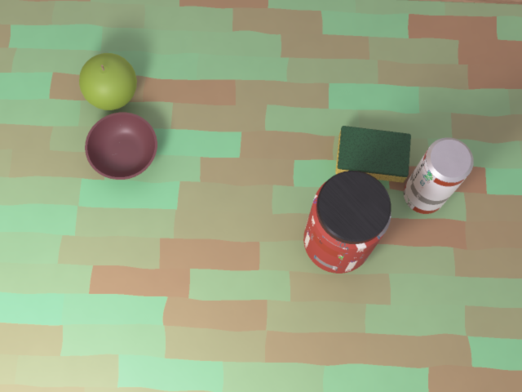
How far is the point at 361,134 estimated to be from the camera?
96.2 centimetres

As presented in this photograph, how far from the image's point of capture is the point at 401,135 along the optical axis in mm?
963

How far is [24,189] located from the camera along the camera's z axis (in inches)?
37.81

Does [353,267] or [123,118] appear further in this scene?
[123,118]

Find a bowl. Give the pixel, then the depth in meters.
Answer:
(121, 145), 0.976 meters

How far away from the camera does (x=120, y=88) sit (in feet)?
3.098

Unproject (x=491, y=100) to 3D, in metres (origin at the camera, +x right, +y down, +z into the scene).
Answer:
(0.306, -0.127, 1.011)

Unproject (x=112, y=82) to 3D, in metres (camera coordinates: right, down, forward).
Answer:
(-0.184, -0.140, 0.938)

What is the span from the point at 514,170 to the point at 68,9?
0.632 metres

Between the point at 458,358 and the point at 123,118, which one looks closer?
the point at 458,358

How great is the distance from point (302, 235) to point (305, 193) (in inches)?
2.16

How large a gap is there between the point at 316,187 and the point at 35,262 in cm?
36.1

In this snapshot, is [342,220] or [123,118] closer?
[342,220]

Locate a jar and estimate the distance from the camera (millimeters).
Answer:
(347, 221), 796 millimeters

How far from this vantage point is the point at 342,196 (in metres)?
0.805

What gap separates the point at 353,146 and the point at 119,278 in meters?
0.333

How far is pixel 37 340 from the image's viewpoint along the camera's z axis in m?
0.904

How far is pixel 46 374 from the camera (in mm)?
892

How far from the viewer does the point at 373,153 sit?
37.59 inches
